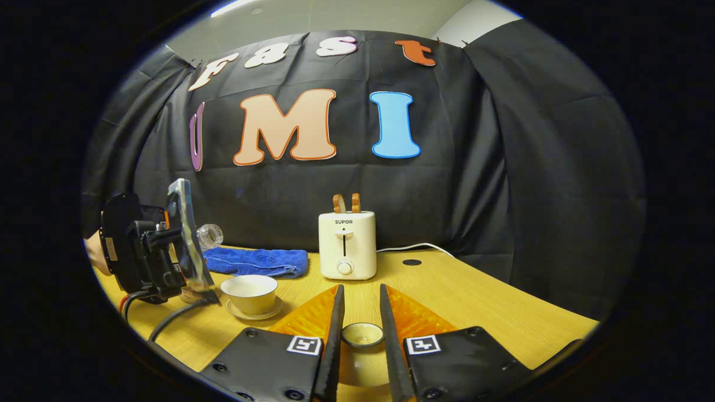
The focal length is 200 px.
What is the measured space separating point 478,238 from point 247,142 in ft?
3.044

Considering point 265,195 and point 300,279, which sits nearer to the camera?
point 300,279

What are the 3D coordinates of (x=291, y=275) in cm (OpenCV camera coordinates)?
(-15.4, 19.4, 38.5)

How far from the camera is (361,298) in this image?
11.80 inches

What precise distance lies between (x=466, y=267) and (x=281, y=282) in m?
0.448

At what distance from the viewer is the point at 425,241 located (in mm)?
610

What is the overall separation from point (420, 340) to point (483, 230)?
0.677m

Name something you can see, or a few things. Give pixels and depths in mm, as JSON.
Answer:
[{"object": "lid", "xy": [361, 335], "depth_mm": 88}]

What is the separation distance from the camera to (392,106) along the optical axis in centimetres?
59.8

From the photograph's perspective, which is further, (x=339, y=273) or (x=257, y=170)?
(x=257, y=170)

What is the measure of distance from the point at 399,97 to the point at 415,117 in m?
0.114

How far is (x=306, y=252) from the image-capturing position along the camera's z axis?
1.882ft

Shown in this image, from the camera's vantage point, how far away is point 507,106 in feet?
1.555

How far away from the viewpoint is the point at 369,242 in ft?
1.260

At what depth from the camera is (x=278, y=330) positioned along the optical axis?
0.231ft

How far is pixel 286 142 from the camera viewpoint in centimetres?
57.4

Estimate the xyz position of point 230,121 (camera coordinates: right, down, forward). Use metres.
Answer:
(-0.495, -0.353, 0.552)

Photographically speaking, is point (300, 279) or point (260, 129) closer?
point (300, 279)
